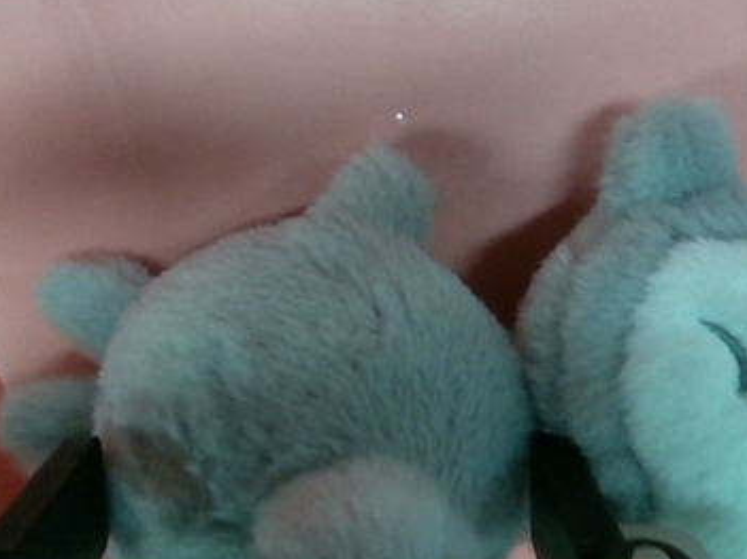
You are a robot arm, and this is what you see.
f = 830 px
[INFO] the grey plush toy near (x=307, y=411) depth from viewpoint (meters): 0.13
